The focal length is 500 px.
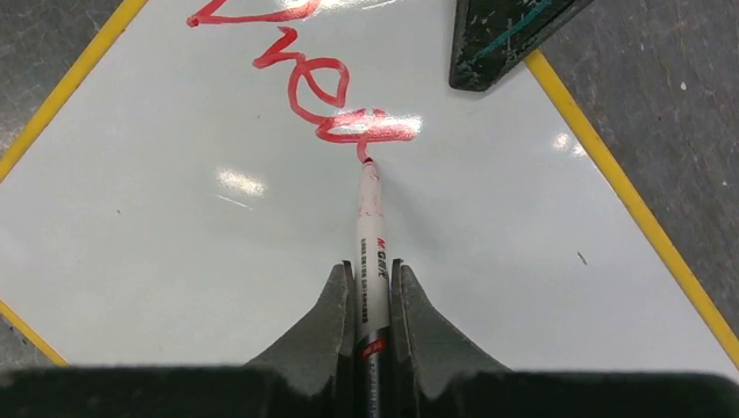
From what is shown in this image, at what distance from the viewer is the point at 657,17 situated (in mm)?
436

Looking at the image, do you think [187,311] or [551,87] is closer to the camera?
[551,87]

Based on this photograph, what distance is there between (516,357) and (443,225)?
63mm

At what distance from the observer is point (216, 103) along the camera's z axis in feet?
0.631

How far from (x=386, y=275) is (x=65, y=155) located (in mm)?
167

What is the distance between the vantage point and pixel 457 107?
0.171 metres

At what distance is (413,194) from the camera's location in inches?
7.29

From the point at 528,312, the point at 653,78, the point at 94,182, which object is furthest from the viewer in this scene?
the point at 653,78

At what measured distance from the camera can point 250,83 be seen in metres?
0.186

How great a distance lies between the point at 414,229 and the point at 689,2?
0.424 meters

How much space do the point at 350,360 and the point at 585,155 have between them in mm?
124

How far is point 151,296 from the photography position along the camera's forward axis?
0.233m

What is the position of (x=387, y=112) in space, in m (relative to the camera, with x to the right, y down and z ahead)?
(0.006, -0.034, 0.177)

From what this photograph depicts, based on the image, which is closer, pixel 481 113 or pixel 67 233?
pixel 481 113

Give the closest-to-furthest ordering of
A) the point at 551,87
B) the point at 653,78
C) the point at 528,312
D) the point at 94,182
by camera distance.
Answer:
the point at 551,87 → the point at 528,312 → the point at 94,182 → the point at 653,78

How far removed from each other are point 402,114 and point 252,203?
2.81 inches

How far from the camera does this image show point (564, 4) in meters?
0.144

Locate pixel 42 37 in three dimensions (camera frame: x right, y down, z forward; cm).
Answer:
(-19.1, -10.0, 29.8)

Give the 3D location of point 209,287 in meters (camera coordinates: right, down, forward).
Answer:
(-0.070, 0.035, 0.223)

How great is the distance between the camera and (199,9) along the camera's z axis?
18.2cm

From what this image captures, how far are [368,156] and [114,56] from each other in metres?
0.106

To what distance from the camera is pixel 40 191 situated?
0.227 meters
